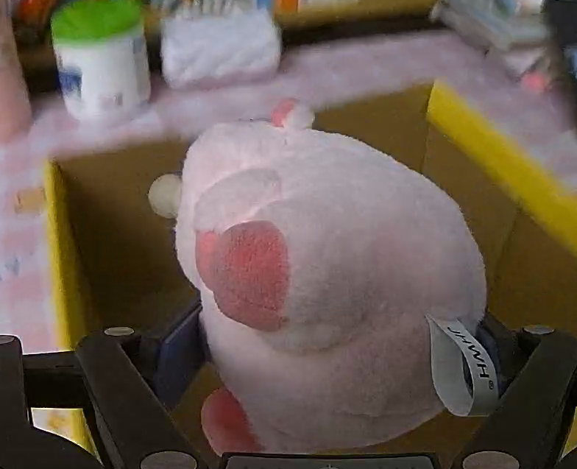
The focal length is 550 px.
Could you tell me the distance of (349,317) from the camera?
0.11 meters

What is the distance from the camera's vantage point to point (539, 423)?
0.225 ft

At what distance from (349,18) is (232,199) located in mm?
592

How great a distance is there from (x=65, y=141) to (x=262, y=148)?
406 millimetres

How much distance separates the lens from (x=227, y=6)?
584 mm

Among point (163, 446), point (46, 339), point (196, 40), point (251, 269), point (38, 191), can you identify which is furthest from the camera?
point (196, 40)

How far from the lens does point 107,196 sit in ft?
0.93

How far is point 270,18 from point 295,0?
0.278 ft

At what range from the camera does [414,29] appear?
674 mm

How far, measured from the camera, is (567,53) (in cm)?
46.5

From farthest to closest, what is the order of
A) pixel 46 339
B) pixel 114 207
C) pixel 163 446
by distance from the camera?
pixel 46 339 > pixel 114 207 > pixel 163 446

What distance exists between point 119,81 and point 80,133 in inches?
2.43

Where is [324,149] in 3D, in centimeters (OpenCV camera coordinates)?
(0.8, -1.9, 12.4)

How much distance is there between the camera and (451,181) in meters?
0.33

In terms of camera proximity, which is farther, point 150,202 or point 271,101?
point 271,101

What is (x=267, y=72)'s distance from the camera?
0.55m

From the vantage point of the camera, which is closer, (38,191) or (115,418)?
(115,418)

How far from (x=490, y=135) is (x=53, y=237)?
22.4 centimetres

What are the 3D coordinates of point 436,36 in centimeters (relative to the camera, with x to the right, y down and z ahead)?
(18.9, -25.3, 65.9)

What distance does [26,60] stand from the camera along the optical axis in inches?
20.57

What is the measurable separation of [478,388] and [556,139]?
18.21 inches

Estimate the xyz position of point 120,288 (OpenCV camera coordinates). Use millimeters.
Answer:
(-102, 34, 323)

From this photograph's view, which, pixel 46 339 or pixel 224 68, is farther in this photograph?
pixel 224 68
